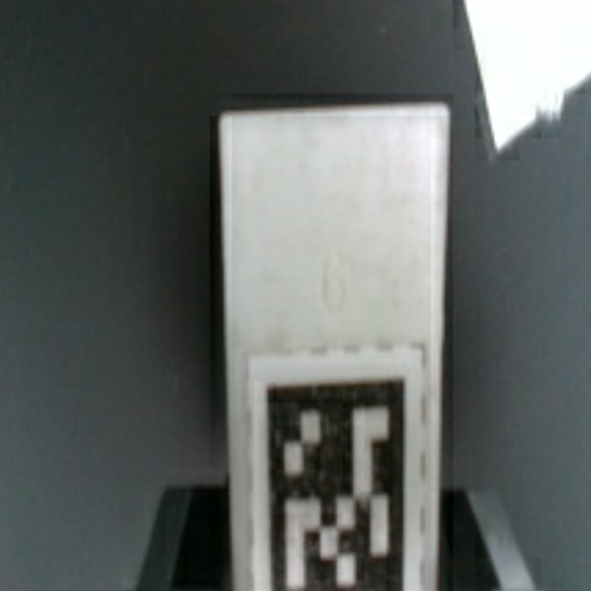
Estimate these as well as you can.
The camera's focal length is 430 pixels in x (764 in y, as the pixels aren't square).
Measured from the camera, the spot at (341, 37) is 87 mm away.
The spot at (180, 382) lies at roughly 95 mm from the camera.
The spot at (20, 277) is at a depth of 94 mm.
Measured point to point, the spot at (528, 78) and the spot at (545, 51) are 4 mm apart.
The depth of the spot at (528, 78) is 86 mm.
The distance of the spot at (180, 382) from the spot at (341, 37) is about 53 mm.
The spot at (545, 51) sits 86 mm from the camera.
